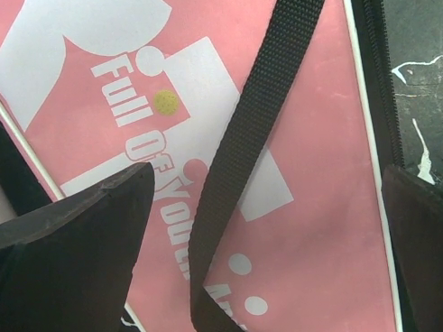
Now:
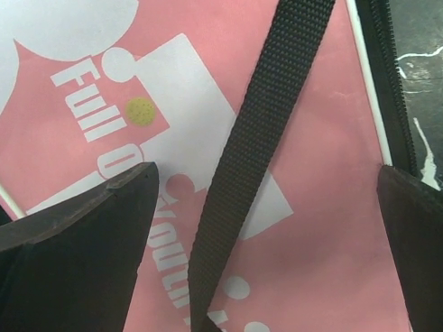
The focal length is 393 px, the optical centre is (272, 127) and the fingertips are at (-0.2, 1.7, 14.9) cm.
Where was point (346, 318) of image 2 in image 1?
[340, 298]
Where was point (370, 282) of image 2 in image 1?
[364, 265]
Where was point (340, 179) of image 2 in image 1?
[337, 171]
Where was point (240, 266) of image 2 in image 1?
[243, 245]
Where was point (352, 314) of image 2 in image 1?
[345, 294]
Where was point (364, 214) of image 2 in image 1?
[360, 204]
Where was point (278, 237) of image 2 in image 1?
[279, 221]
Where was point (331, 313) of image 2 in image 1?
[326, 292]
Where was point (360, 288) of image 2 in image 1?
[354, 270]
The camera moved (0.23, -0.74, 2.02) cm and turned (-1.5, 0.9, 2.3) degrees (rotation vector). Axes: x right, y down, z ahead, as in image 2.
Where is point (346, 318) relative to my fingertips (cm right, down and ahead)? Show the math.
Same point in image 1: (340, 298)
Lens distortion: small
Without the rotation = (340, 298) rotated by (1.5, -0.9, -2.3) degrees = (339, 283)
Shift in y = 283 - 318 = -35 px
Pixels from centre = 283 - 127 = 156 px
Depth = (focal length × move down - pixels from centre × move ahead) / shift = (393 × (-0.74) - 156 × 2.02) / (-35) = (-290.82 - 315.12) / (-35) = -605.94 / (-35) = 17.3 cm
Right of the camera = (x - centre x) × depth / focal length = (346 - 272) × 17.3 / 393 = 3.3 cm
Down from the camera = (y - centre y) × depth / focal length = (318 - 127) × 17.3 / 393 = 8.4 cm
From the fingertips = (right, down, depth) - fingertips = (3.3, 8.4, 17.3) - (-0.2, 1.7, 14.9) = (3.5, 6.7, 2.4) cm
Between the fingers? no
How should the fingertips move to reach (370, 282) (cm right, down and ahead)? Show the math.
Same point in image 1: (364, 265)
Lens distortion: small
Without the rotation = (364, 265) rotated by (1.5, -0.9, -2.3) degrees = (362, 249)
Shift in y = 249 - 282 = -33 px
Pixels from centre = 249 - 127 = 122 px
Depth = (focal length × move down - pixels from centre × move ahead) / shift = (393 × (-0.74) - 122 × 2.02) / (-33) = (-290.82 - 246.44) / (-33) = -537.26 / (-33) = 16.3 cm
Right of the camera = (x - centre x) × depth / focal length = (370 - 272) × 16.3 / 393 = 4.1 cm
Down from the camera = (y - centre y) × depth / focal length = (282 - 127) × 16.3 / 393 = 6.4 cm
From the fingertips = (right, down, depth) - fingertips = (4.1, 6.4, 16.3) - (-0.2, 1.7, 14.9) = (4.3, 4.7, 1.4) cm
Between the fingers? no
